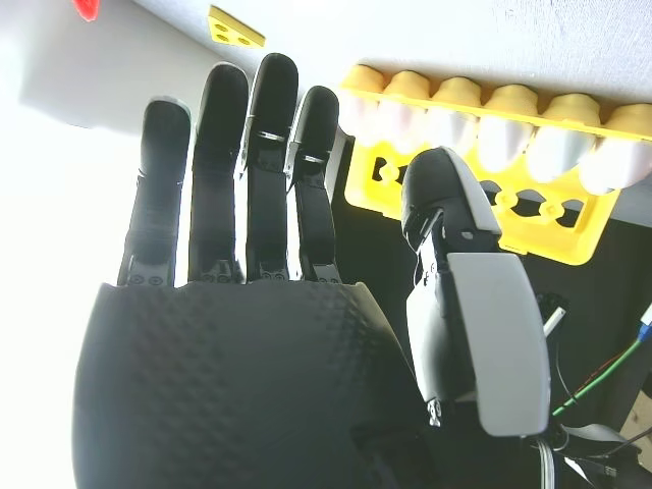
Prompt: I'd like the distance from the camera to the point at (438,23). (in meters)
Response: Around 0.209 m

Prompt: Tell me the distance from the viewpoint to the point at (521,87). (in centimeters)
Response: Around 24.5 cm

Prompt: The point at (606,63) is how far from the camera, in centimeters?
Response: Around 18.7 cm

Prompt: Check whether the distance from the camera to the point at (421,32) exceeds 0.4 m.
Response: No

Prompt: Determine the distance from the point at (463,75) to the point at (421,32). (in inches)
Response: Around 2.4 in

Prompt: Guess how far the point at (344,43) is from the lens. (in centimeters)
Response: Around 27.1 cm

